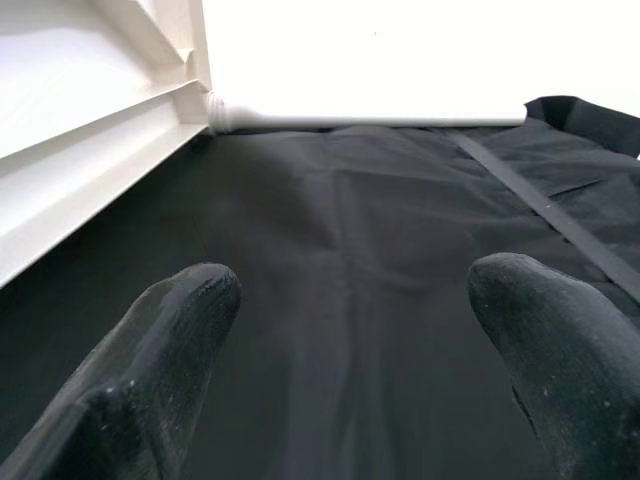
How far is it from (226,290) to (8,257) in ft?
0.57

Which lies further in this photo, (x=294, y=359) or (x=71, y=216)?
(x=71, y=216)

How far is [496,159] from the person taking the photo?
0.37m

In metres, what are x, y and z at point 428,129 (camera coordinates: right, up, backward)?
(0.132, 0.125, -0.486)

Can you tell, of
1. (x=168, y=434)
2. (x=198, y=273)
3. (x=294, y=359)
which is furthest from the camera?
(x=294, y=359)

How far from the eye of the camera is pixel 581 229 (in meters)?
0.24

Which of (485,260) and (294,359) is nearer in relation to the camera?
(485,260)

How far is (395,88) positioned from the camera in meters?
0.56

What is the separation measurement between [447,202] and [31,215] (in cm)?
26.1

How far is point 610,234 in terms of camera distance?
0.23m

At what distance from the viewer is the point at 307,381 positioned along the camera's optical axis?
0.14m

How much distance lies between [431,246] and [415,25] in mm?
420

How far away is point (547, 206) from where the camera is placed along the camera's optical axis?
0.902ft

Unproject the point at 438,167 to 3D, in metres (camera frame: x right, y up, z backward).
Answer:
(0.103, 0.057, -0.350)

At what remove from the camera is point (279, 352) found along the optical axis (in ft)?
0.49

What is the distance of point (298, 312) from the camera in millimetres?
172

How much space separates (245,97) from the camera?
557mm

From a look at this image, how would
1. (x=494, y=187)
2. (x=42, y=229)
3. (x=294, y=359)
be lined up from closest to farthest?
(x=294, y=359), (x=42, y=229), (x=494, y=187)

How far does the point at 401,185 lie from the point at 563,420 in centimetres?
25.2

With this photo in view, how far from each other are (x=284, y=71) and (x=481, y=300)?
52.0 centimetres

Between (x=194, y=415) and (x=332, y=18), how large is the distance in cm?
55.0

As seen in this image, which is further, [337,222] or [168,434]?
[337,222]

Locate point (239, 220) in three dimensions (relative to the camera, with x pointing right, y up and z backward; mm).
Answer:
(-51, 8, -255)
